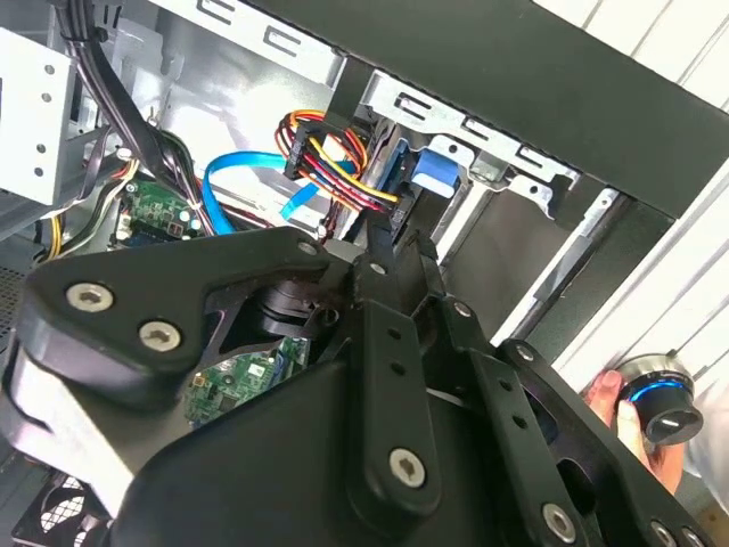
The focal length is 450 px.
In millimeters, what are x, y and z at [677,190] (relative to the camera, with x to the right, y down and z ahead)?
(110, -28, 157)

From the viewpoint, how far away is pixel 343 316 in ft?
0.376

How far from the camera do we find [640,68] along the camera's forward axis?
141 millimetres

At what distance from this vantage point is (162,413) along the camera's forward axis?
68 mm

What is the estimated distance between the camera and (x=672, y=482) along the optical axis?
0.432m

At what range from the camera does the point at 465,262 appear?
328 millimetres

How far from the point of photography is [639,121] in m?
0.148

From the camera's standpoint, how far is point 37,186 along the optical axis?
0.582 feet

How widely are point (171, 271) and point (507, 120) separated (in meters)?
0.118

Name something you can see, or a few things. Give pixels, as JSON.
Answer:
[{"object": "coloured wires", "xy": [330, 155]}]

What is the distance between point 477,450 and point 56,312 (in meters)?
0.071

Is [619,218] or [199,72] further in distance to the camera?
[199,72]

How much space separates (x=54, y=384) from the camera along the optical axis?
2.54 inches

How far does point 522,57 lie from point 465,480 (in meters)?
0.126

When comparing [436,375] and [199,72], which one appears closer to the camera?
[436,375]

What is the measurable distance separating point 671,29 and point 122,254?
34.6 centimetres

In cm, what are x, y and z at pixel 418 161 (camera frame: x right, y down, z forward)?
(2.2, -4.3, 17.5)

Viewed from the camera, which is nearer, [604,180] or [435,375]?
[435,375]
